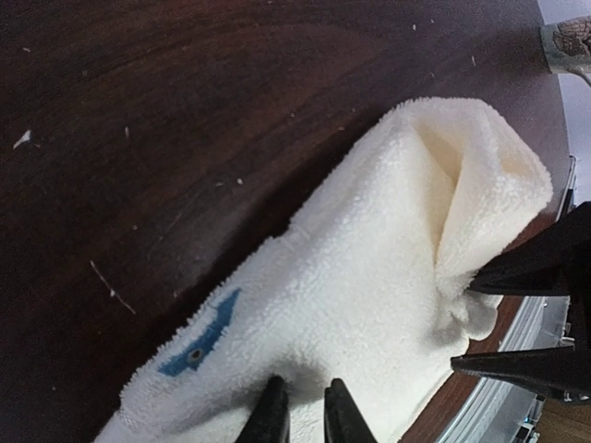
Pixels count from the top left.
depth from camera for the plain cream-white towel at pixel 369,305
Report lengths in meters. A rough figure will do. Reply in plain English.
The range from the camera to the plain cream-white towel at pixel 369,305 is 0.11 m.
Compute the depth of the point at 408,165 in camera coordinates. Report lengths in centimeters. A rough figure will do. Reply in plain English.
In camera coordinates, the point at 408,165 has a depth of 10 cm.
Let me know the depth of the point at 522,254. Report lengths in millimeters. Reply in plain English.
The distance from the camera to the point at 522,254 is 115 mm.
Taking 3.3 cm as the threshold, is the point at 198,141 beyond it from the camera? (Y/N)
Y
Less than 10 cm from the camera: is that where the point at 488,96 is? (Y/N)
N
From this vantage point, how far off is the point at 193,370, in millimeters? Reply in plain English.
The distance from the camera to the point at 193,370 is 72 mm.
